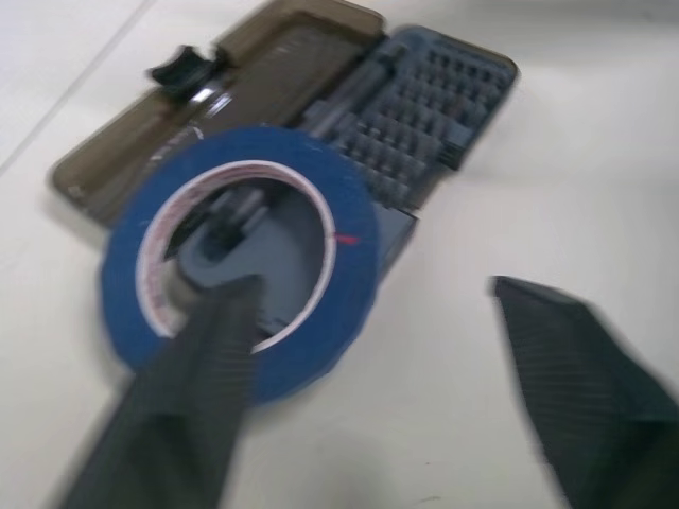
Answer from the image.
Input: Of the spot at (397,267) and the spot at (277,386), which has the smaller depth?
Output: the spot at (277,386)
Input: From the camera, how far is the spot at (517,132)?
Output: 22.9 centimeters
Input: Report the depth value at the spot at (562,349).
Output: 7.3 centimeters
Input: Guess how far the spot at (544,162) is from the lens.
Output: 21.7 centimeters
Input: Any idea how far the spot at (277,386) is from the spot at (151,310)?
Output: 5.8 centimeters
Input: What distance is the spot at (151,310) from the camera at?
Output: 16.1 centimeters
